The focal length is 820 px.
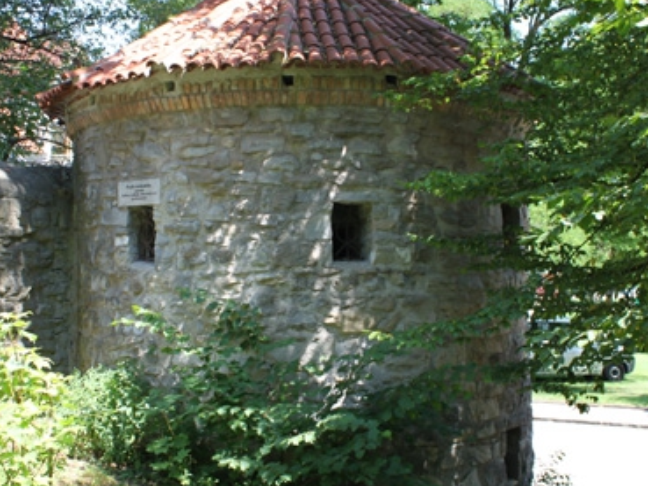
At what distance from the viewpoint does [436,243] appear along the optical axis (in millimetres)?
6474

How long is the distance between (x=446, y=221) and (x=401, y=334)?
151 centimetres

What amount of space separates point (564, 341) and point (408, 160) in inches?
101

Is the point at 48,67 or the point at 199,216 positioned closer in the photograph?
the point at 199,216

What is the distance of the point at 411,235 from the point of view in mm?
6611

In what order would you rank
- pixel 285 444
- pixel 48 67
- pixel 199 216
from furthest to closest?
pixel 48 67, pixel 199 216, pixel 285 444

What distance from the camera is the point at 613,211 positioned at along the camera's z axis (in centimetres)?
449

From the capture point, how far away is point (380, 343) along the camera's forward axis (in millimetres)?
6210

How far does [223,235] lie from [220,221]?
0.12 m

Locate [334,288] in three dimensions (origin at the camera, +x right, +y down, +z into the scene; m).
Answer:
(0.08, 0.37, 6.71)

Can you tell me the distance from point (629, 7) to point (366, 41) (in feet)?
8.46

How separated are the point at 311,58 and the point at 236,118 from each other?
0.85m

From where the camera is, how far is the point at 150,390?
688 centimetres

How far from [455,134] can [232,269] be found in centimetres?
228

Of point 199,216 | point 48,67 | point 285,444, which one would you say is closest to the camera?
point 285,444

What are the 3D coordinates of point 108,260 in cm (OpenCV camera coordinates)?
(-200, 16, 750)

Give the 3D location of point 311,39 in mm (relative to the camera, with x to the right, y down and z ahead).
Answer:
(-101, -1649, 6637)

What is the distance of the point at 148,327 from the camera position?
666 centimetres

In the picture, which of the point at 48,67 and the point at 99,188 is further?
the point at 48,67

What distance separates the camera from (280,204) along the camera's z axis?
6710 millimetres

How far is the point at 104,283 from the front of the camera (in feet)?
24.7

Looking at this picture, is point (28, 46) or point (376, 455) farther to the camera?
point (28, 46)

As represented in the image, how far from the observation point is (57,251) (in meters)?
7.99
